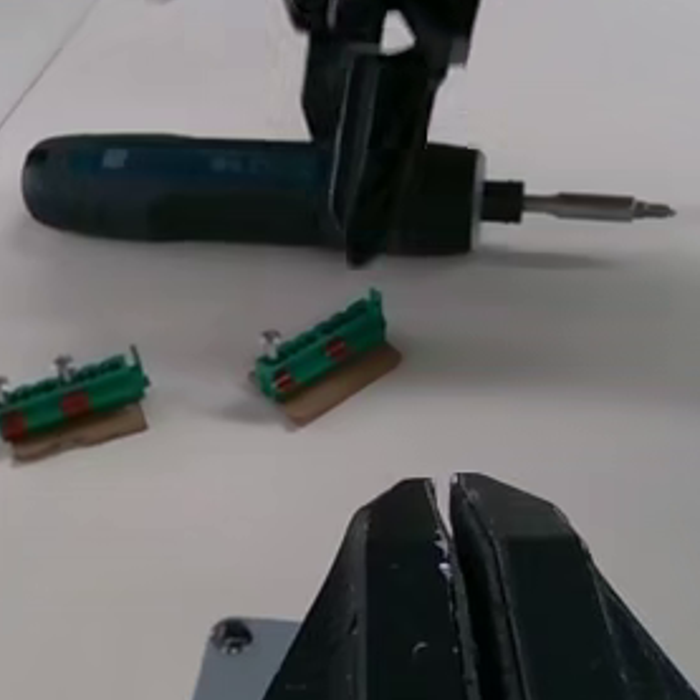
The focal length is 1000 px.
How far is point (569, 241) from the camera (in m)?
0.368
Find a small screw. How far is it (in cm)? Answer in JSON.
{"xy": [231, 635], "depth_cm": 19.8}
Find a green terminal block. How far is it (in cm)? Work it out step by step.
Position in the image: (29, 413)
Edges: (56, 362), (77, 424)
Span in pixels = √((77 - 56)² + (424 - 362)²) = 65 px
Physical span ≈ 2.1 cm
Depth = focal length × physical span / span in pixels = 1000 × 2.1 / 65 = 32.3 cm
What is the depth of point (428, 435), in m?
0.305
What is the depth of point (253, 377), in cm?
32.5
